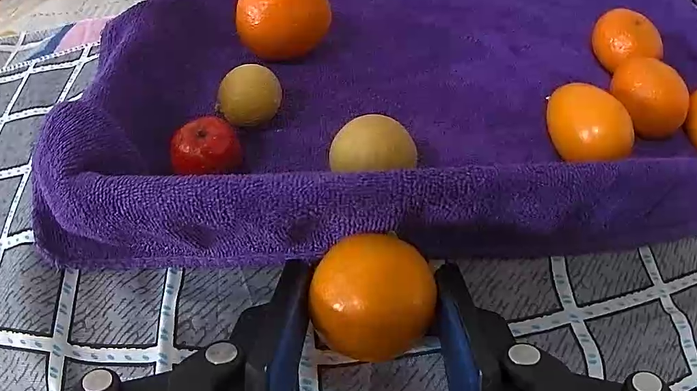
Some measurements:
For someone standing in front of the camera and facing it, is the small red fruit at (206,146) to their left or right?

Right

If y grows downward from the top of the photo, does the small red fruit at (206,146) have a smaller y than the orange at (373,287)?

Yes

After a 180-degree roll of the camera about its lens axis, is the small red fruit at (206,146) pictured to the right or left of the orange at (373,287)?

Right

